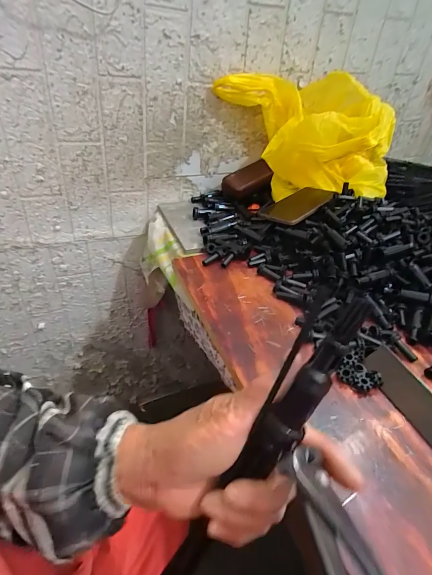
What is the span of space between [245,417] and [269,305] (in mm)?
287

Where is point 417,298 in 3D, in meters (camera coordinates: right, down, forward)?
(0.283, 0.016, 0.460)

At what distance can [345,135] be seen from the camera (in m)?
0.501

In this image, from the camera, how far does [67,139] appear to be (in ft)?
1.929

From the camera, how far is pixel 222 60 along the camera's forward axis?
23.39 inches

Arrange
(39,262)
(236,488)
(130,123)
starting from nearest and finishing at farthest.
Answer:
(236,488), (130,123), (39,262)

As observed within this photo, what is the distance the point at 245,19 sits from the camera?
56.2 centimetres

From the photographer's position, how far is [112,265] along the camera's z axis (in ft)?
2.546

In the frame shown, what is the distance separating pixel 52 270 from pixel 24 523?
1.964 feet

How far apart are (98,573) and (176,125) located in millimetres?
685

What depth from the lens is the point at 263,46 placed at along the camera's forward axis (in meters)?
0.602

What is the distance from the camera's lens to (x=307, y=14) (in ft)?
1.960

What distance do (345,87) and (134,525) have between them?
79.1cm

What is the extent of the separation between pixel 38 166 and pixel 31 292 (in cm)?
28.4

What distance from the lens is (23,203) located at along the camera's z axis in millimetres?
622

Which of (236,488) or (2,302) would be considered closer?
(236,488)

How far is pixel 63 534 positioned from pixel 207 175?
671 mm

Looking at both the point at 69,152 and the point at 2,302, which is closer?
the point at 69,152

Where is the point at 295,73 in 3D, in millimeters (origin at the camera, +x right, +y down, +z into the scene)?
(157, -424, 651)

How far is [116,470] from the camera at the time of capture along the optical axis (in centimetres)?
21.5

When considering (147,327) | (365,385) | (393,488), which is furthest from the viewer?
(147,327)

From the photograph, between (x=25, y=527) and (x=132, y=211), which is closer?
(x=25, y=527)

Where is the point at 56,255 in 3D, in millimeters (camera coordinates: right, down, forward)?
(-344, -69, 707)
